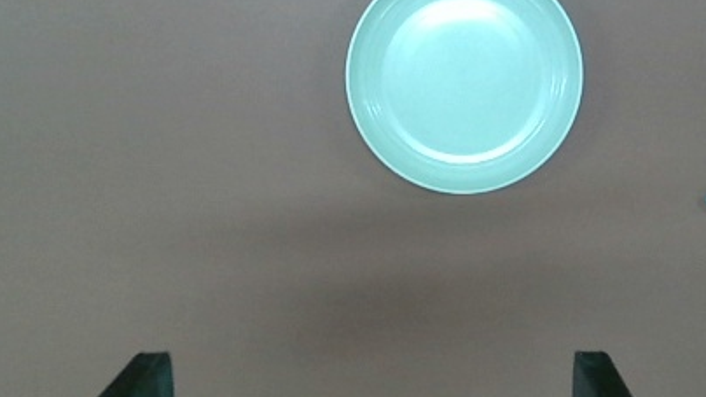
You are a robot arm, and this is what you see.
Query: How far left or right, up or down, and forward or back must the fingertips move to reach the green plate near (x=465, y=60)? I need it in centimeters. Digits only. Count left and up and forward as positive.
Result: [-5.1, +6.8, +42.6]
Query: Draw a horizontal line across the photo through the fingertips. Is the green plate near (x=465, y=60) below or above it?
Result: above
